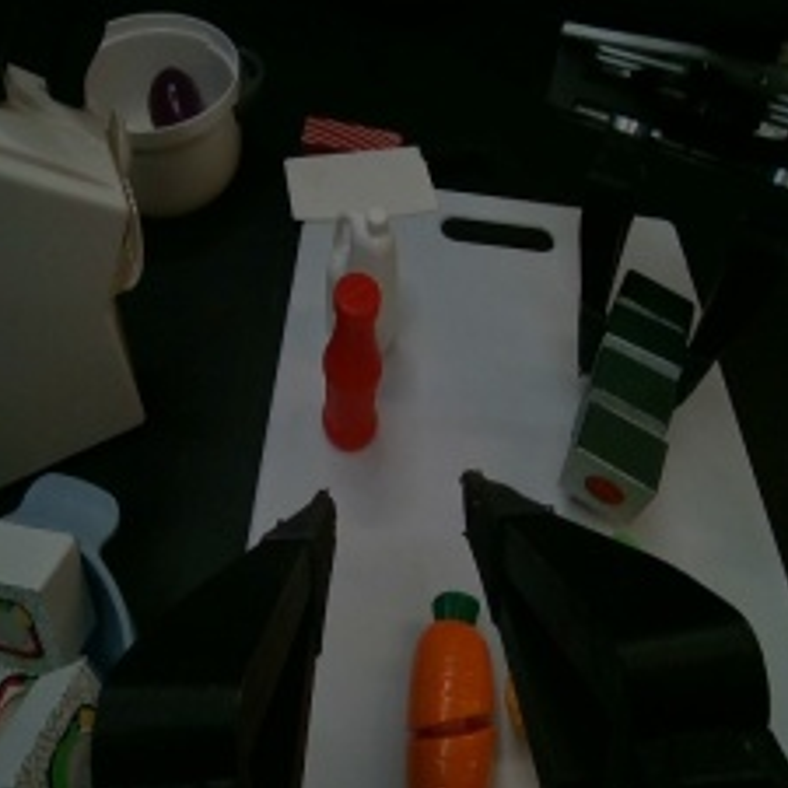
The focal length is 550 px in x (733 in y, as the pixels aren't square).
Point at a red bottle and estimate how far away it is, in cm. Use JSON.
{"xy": [351, 365], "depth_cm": 27.5}
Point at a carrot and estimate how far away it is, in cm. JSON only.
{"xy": [453, 684], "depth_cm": 22.2}
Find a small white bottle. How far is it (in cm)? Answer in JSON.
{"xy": [362, 239], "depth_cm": 29.8}
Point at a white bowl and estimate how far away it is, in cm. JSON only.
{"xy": [176, 169], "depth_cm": 36.9}
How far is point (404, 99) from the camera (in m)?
0.487
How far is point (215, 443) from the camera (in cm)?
31.4
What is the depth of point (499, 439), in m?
0.328
